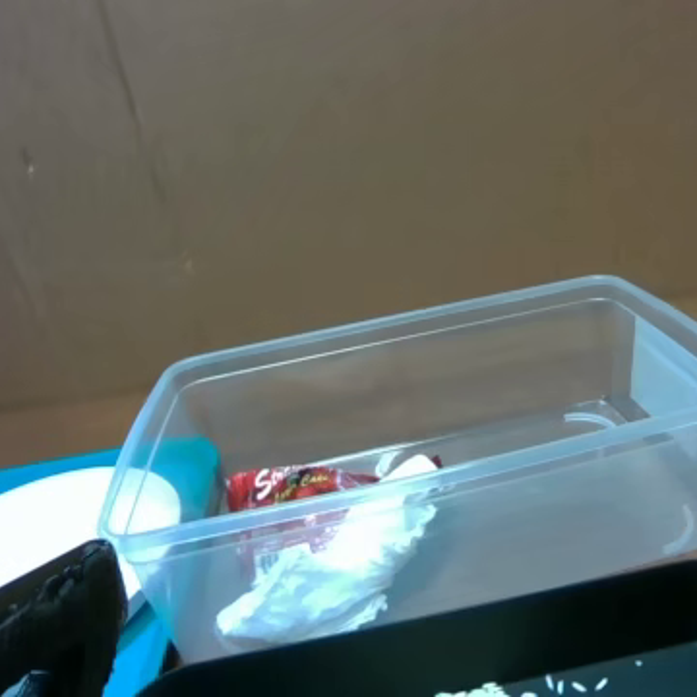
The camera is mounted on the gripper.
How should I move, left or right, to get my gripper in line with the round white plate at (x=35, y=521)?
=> left
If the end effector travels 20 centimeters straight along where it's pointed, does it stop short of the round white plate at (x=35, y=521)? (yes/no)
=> Yes.
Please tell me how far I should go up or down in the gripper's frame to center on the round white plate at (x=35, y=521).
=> Down 21.2 centimeters.
